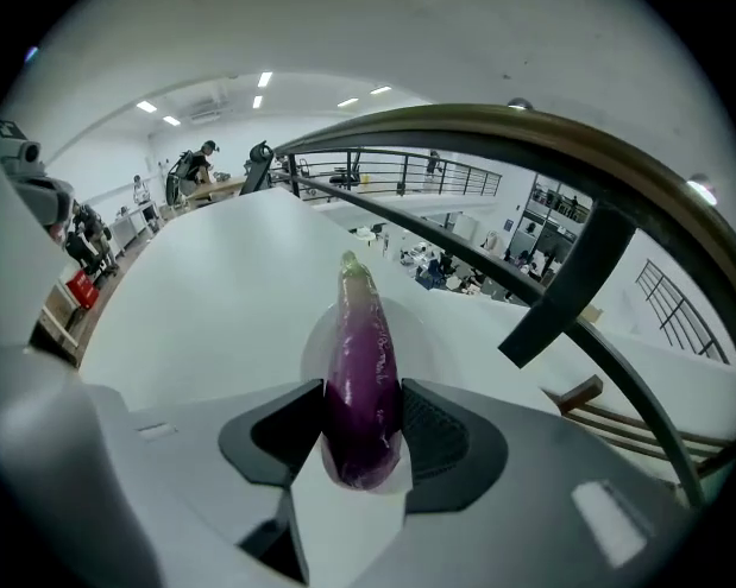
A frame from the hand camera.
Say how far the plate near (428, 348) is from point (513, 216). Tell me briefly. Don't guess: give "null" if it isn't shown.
Roughly 336.9 inches in a straight line.
